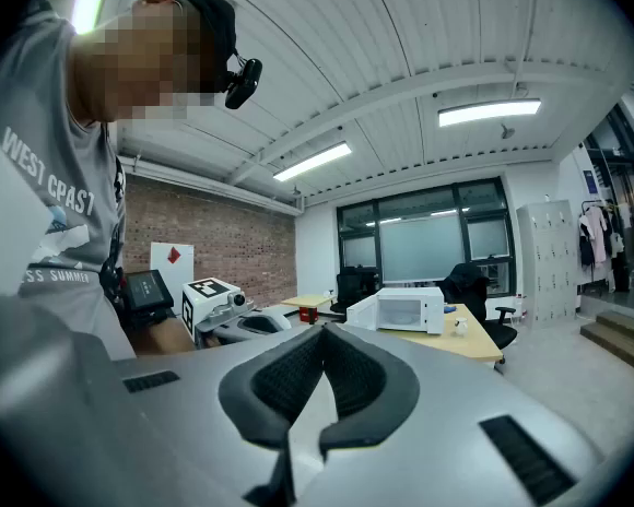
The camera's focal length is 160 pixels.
<question>Find the depth of the spot at (x=175, y=196).
(a) 4.0 meters (b) 2.1 meters (c) 7.6 meters</question>
<answer>b</answer>
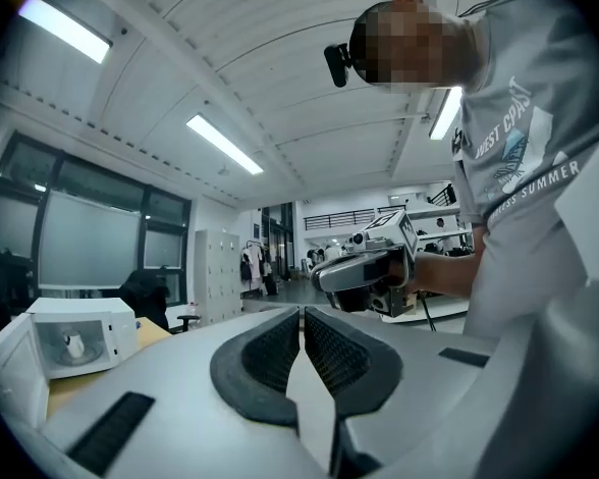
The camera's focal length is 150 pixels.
<question>Find the depth of the spot at (x=284, y=116).
(a) 2.9 meters (b) 1.6 meters</question>
<answer>b</answer>
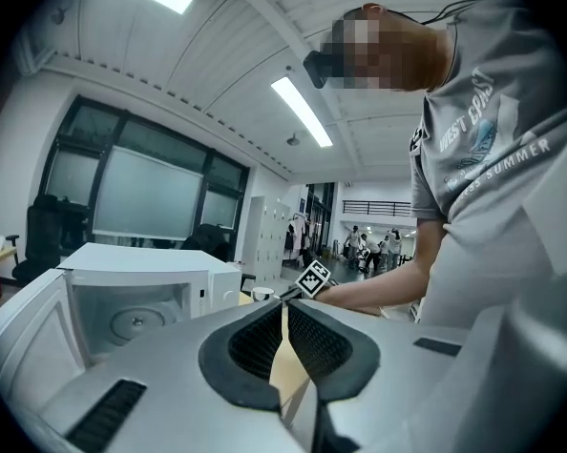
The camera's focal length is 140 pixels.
<question>Find the depth of the spot at (x=264, y=184).
(a) 13.2 meters (b) 25.7 meters (c) 6.7 meters (d) 3.4 meters</question>
<answer>d</answer>
